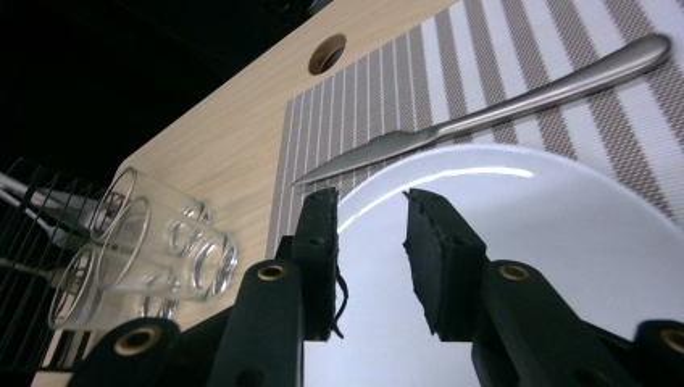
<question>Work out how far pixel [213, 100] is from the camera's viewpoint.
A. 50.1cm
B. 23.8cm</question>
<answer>A</answer>
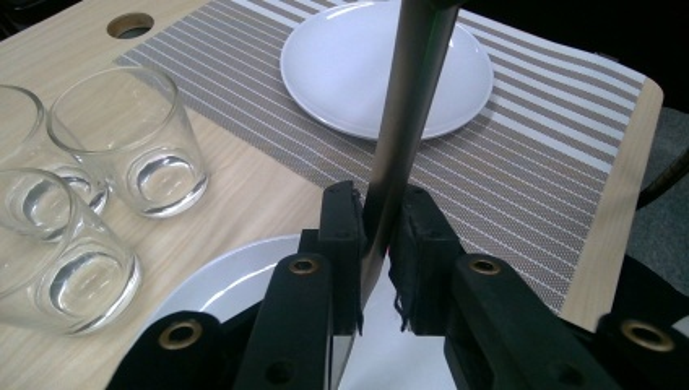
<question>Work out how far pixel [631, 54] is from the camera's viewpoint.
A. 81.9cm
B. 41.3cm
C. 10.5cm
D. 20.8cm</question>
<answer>B</answer>
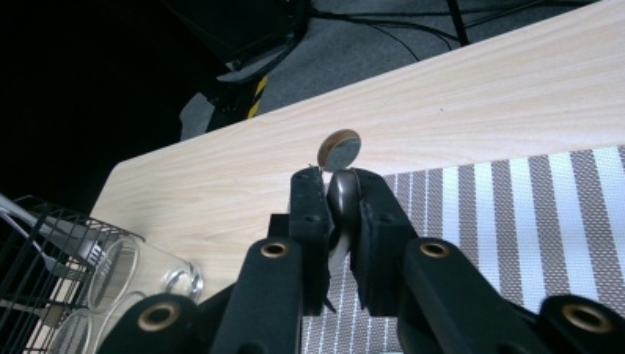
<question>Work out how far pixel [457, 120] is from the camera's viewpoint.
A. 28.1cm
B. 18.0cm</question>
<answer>A</answer>
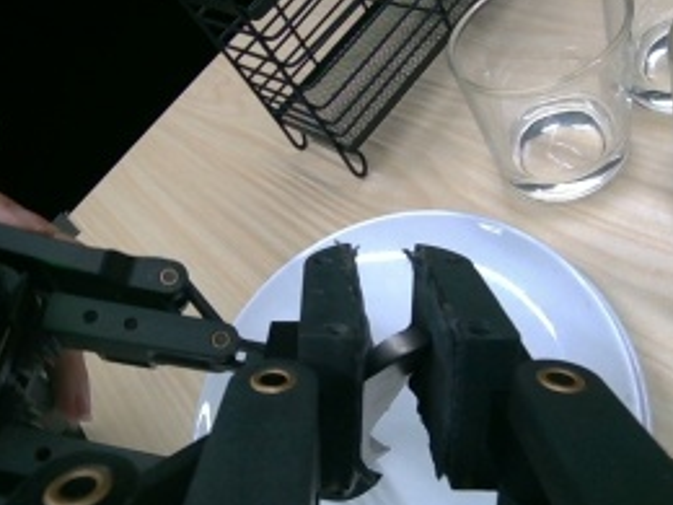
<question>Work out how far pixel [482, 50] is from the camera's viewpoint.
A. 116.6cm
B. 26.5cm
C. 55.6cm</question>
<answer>B</answer>
